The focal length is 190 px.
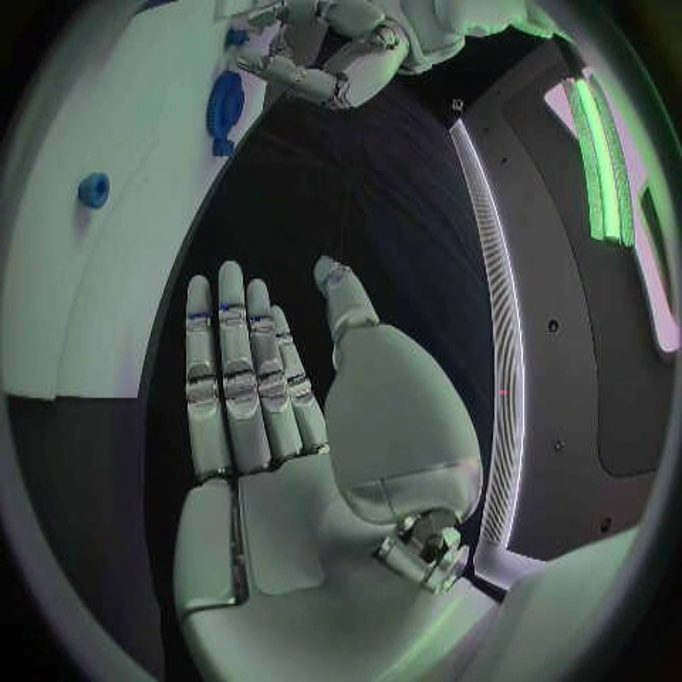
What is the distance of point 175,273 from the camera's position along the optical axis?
0.161 metres

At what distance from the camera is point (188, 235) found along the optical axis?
165mm

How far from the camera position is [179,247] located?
0.517 feet

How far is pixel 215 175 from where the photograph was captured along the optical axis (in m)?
0.178

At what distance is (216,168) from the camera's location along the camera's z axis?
174 mm

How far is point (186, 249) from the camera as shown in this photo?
168 mm

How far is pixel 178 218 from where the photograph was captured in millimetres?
137

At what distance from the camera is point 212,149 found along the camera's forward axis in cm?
14.5

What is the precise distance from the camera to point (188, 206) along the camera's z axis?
14.7 cm
